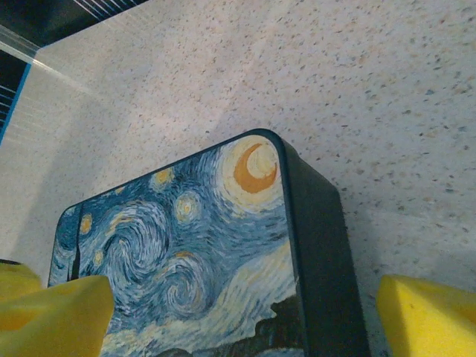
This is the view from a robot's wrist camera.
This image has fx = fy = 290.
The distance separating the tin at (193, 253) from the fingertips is 3.4 cm.
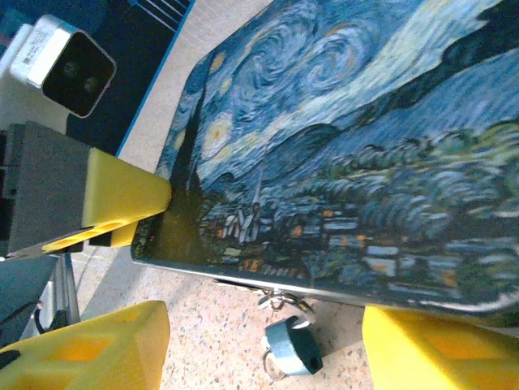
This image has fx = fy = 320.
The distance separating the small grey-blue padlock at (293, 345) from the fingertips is 5.5 cm.
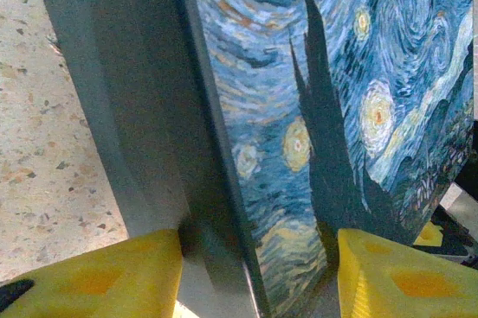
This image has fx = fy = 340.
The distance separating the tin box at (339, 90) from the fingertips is 4.8 cm.
